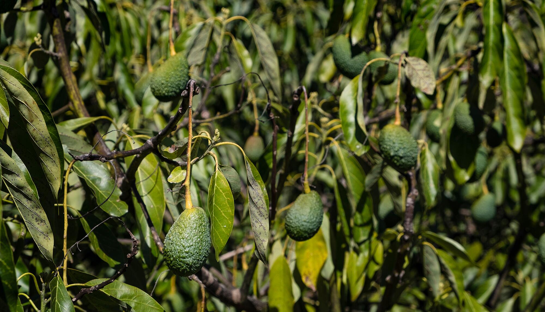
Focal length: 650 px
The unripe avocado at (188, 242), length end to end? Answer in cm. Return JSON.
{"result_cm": 9.1}
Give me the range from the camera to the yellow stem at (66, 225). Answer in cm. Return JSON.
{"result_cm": 92.4}
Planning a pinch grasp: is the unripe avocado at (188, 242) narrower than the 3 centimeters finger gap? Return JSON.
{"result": false}
